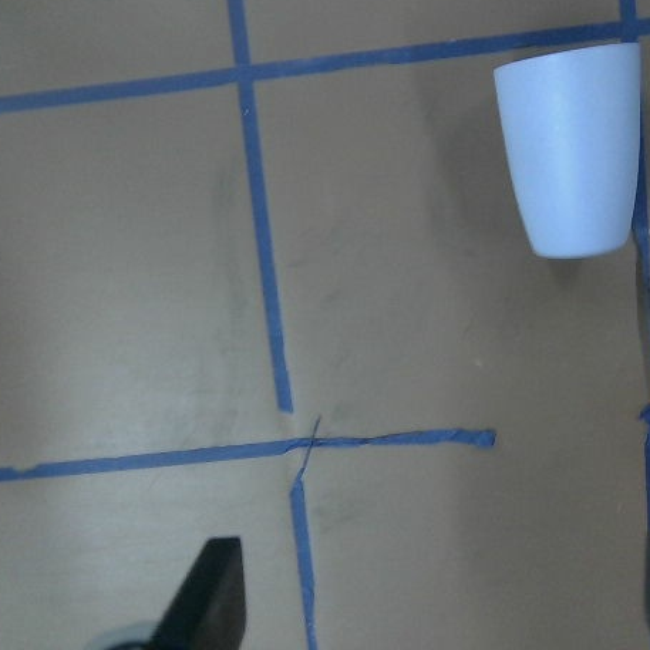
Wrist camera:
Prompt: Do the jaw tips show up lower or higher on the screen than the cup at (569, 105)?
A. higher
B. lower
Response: B. lower

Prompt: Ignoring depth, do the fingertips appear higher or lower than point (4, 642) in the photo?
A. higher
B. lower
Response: A. higher

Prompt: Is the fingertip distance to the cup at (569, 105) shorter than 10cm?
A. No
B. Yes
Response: A. No

